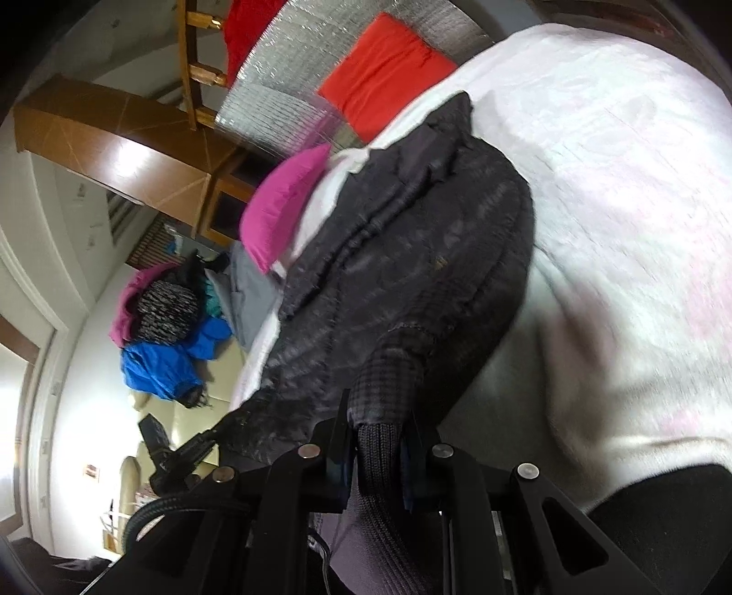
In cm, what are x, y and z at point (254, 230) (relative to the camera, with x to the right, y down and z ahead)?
(-32.4, -24.9, 71.5)

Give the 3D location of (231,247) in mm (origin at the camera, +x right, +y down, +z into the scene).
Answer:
(-554, -288, 1007)

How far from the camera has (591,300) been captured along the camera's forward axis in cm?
12.5

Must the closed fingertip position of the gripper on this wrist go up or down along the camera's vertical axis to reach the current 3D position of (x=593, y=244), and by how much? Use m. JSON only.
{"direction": "up", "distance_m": 0.084}

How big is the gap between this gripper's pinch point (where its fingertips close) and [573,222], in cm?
17.4

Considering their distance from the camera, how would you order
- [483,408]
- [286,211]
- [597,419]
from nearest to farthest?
[597,419]
[483,408]
[286,211]

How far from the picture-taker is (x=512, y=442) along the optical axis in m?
0.138

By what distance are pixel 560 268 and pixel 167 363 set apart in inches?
38.35

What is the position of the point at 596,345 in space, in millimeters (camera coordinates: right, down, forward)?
(122, 14, 116)

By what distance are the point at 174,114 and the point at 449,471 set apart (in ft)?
5.459

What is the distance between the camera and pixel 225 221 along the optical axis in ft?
3.746

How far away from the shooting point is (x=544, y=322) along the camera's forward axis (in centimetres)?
14.8

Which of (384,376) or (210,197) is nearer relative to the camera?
(384,376)

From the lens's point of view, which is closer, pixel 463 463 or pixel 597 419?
pixel 463 463

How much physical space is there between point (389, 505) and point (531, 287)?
154 mm

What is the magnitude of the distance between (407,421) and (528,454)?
0.291 ft

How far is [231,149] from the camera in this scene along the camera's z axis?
99.4 centimetres

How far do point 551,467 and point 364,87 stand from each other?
3.325 feet

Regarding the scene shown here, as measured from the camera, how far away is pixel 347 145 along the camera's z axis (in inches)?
40.82

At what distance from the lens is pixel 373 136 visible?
2.441ft

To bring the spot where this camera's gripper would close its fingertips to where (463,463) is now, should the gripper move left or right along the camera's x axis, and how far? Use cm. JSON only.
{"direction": "right", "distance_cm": 2.6}

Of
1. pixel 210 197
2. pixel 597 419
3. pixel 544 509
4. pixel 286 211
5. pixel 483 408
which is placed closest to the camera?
pixel 544 509

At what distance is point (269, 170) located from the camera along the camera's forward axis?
3.621ft

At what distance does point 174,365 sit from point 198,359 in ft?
0.336

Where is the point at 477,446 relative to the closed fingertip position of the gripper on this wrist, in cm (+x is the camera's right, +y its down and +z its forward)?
(6.5, 4.1, 2.3)

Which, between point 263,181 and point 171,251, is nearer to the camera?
point 263,181

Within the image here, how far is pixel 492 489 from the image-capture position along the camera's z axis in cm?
6.7
